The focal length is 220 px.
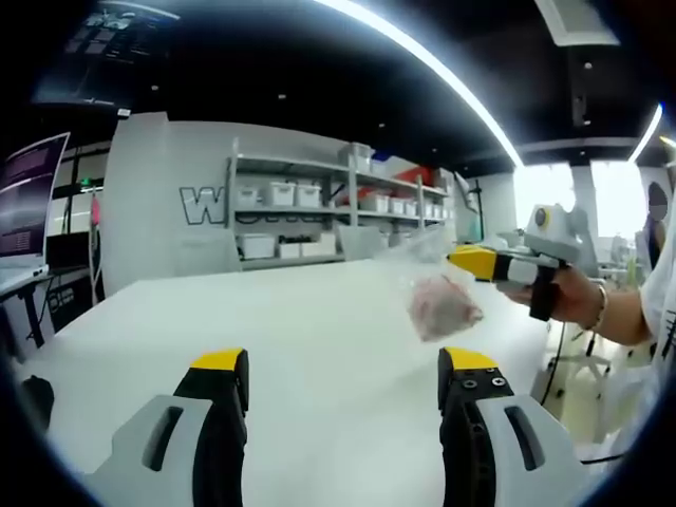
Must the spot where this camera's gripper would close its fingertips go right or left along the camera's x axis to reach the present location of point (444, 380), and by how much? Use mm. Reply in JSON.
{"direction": "right", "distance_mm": 49}

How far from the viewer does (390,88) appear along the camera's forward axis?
2.233 metres

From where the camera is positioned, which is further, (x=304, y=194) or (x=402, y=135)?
(x=402, y=135)

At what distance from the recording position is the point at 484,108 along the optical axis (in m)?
2.048

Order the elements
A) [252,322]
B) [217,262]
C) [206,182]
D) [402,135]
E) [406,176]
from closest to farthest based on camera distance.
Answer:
1. [252,322]
2. [217,262]
3. [206,182]
4. [402,135]
5. [406,176]

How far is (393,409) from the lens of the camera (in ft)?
0.532

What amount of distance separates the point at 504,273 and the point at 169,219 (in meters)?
3.002

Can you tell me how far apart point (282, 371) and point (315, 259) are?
2.481m

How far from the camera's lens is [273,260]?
2501 mm

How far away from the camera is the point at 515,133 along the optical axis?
2865 millimetres

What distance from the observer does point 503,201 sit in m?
4.310

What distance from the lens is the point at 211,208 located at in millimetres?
2464

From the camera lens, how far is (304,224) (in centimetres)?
327.3

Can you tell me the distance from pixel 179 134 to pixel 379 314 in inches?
125.99

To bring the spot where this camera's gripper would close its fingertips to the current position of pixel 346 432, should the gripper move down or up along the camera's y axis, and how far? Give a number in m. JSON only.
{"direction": "down", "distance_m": 0.092}

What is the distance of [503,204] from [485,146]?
1.550 metres

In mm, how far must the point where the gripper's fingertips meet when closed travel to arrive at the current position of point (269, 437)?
109

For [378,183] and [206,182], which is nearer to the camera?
[206,182]

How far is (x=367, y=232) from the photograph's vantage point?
1792 millimetres

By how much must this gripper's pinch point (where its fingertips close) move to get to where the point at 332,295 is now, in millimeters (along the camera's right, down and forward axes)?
(-25, 64, 484)

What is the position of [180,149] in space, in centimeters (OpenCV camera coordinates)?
(-208.2, -133.2, 209.1)

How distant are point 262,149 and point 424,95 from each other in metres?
2.384

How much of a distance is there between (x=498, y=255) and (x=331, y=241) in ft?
9.399

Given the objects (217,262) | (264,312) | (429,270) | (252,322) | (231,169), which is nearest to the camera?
(429,270)

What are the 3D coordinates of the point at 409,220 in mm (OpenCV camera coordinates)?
(1297, -639, 4184)

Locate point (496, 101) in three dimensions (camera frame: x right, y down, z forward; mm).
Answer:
(2315, -2264, 2164)
